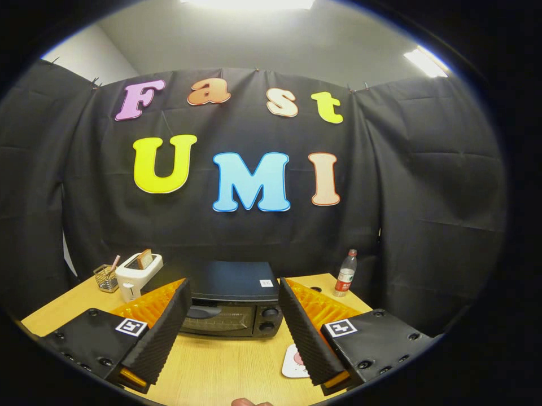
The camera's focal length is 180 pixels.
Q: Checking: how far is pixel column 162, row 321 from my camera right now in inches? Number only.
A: 2.4
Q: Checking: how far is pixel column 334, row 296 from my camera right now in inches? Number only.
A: 24.6
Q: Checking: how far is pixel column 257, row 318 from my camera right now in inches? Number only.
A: 13.0
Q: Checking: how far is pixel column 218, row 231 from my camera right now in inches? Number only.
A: 29.7
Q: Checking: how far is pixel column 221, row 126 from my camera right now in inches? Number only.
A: 29.6
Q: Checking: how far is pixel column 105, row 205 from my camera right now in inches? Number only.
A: 22.8
